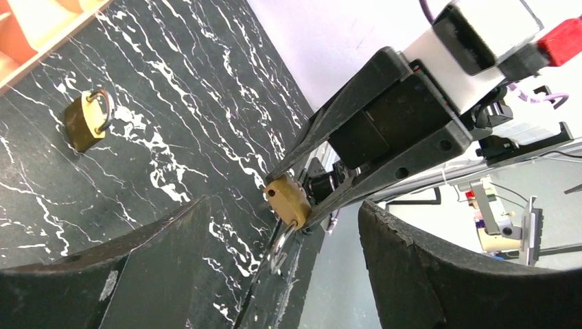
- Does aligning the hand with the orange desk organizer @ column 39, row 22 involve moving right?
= no
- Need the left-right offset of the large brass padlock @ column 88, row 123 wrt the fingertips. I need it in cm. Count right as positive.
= -18.4
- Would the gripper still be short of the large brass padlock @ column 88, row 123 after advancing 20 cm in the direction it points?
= no
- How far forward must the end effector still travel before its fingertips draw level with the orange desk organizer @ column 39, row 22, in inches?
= 8.2
